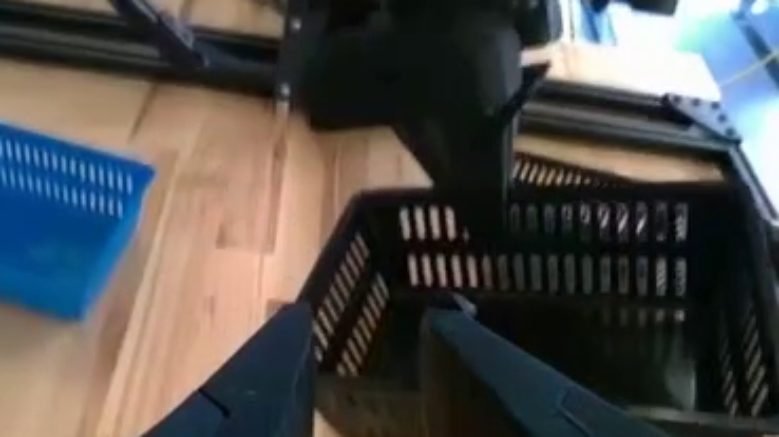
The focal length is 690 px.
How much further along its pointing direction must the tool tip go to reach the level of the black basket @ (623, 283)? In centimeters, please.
18 centimeters
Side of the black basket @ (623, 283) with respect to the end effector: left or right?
Right
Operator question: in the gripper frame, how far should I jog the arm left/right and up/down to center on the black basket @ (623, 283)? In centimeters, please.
Right by 13 centimeters, down by 8 centimeters
